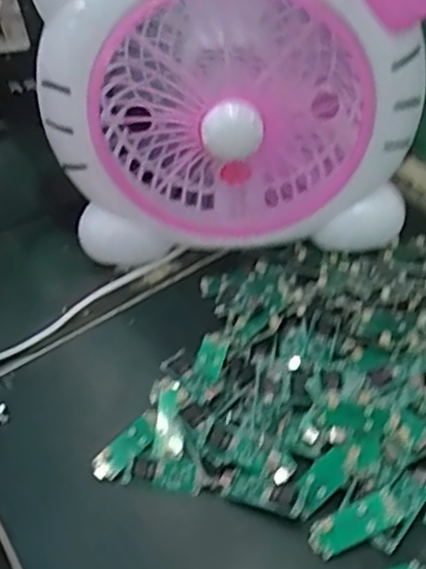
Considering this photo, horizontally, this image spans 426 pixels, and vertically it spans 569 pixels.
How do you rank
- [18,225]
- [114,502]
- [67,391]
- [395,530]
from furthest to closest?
1. [18,225]
2. [67,391]
3. [114,502]
4. [395,530]

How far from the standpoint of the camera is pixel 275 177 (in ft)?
1.80

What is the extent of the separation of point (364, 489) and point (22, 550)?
0.21 meters

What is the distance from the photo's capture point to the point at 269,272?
50.9 cm

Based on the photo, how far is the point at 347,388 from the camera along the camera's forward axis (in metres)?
0.42

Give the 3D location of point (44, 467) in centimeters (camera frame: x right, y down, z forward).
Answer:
(-10.7, 11.6, 43.8)

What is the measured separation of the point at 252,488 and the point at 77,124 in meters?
0.26

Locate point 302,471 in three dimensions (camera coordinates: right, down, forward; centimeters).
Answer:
(5.4, 11.2, 41.0)

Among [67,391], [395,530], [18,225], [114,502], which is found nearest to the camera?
[395,530]

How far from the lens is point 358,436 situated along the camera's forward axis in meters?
0.40

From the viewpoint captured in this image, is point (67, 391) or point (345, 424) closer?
point (345, 424)

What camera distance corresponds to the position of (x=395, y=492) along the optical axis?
1.289ft

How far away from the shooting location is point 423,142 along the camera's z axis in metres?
1.15

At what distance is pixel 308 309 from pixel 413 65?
0.17m

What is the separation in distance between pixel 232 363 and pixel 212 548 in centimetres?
11.8

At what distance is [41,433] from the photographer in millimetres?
453

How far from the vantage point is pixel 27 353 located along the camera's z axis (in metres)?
0.50

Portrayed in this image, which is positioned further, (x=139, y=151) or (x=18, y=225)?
(x=18, y=225)

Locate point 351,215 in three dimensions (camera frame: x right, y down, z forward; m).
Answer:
(0.104, -0.052, 0.505)

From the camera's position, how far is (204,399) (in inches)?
17.56

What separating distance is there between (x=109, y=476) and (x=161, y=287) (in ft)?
0.53

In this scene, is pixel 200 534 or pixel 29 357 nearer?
pixel 200 534

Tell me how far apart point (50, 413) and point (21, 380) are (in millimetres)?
40
